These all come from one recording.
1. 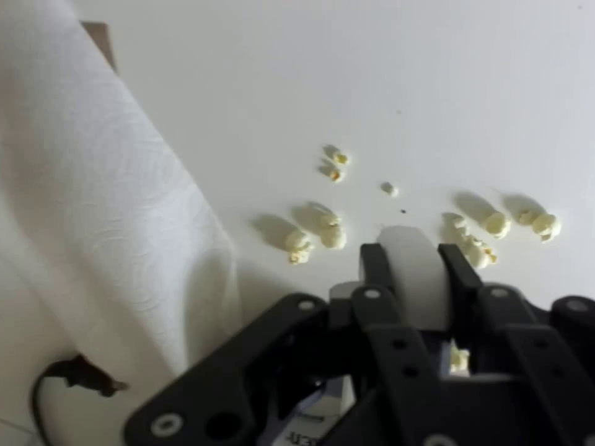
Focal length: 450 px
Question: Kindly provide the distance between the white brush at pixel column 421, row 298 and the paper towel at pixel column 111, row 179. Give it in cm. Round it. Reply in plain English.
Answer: My estimate is 22 cm.

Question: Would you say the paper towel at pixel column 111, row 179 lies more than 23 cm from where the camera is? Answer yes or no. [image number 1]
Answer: Yes

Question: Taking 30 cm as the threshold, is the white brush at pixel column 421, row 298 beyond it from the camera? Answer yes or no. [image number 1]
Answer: No

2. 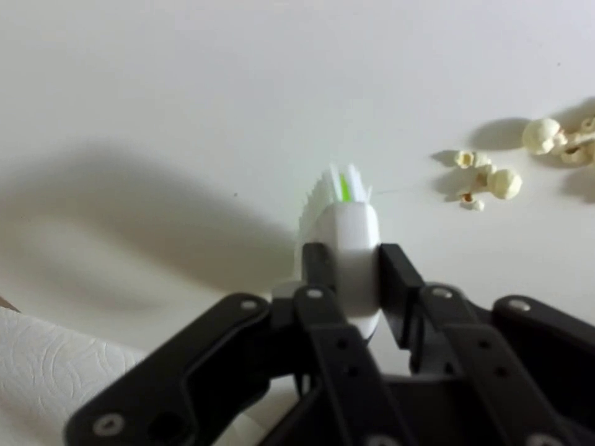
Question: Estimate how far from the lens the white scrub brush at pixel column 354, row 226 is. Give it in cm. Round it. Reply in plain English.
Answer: Maybe 17 cm.

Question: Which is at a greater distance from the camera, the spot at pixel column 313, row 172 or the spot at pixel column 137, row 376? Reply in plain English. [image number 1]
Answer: I think the spot at pixel column 137, row 376.

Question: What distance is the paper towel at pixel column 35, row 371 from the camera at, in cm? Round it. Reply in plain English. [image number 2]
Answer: 30 cm, roughly.

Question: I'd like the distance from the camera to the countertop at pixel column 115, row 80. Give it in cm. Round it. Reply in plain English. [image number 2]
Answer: Roughly 22 cm from the viewpoint.

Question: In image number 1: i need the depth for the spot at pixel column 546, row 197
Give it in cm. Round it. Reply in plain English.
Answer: Somewhere near 28 cm.

